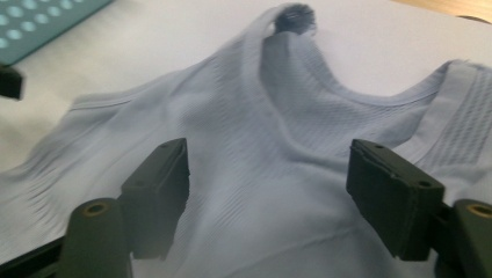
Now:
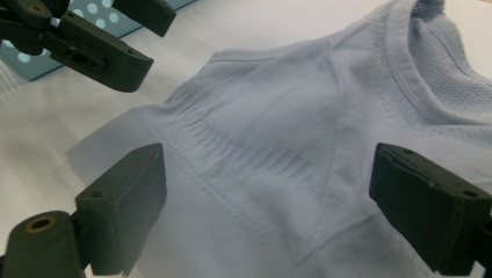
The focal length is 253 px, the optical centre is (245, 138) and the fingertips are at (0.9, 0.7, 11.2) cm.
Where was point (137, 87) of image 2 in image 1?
out of view
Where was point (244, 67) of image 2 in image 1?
[102, 115]
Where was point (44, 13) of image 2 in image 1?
out of view
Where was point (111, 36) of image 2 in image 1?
out of view
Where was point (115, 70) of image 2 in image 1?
out of view
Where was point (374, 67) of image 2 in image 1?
[222, 107]
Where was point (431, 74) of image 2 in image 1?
[297, 97]
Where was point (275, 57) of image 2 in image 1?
[132, 99]
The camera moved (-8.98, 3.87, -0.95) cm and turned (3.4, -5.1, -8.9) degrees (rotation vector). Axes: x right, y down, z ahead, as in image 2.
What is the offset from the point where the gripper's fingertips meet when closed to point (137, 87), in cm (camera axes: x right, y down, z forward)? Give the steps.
Same point in image 1: out of view, so can't triangulate
Depth ≈ 13.4 cm
Right of the camera = (x - centre x) · depth / focal length = (137 - 245) · 13.4 / 253 = -5.7 cm
Down from the camera = (y - centre y) · depth / focal length = (87 - 138) · 13.4 / 253 = -2.7 cm
Offset = (right, down, depth) - fingertips = (-5.7, -2.7, 13.4) - (0.9, 0.7, 11.2) = (-6.6, -3.4, 2.2) cm
If I closed now, would that point be between the fingertips? no
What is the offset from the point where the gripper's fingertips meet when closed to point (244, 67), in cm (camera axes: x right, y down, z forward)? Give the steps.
Same point in image 1: (102, 115)
Lens distortion: small
Without the rotation = (102, 115) rotated by (-3.4, 5.1, 8.9) degrees = (135, 112)
Shift in x = 135 - 244 = -109 px
Pixels from centre = 135 - 245 = -110 px
Depth = (focal length · move right - pixels from centre · move ahead) / shift = (253 · (-8.98) - (-110) · (-0.95)) / (-109) = (-2271.94 - 104.5) / (-109) = -2376.44 / (-109) = 21.8 cm
Right of the camera = (x - centre x) · depth / focal length = (244 - 245) · 21.8 / 253 = -0.1 cm
Down from the camera = (y - centre y) · depth / focal length = (67 - 138) · 21.8 / 253 = -6.1 cm
Offset = (right, down, depth) - fingertips = (-0.1, -6.1, 21.8) - (0.9, 0.7, 11.2) = (-1.0, -6.8, 10.6) cm
If I closed now, would that point be between the fingertips? no
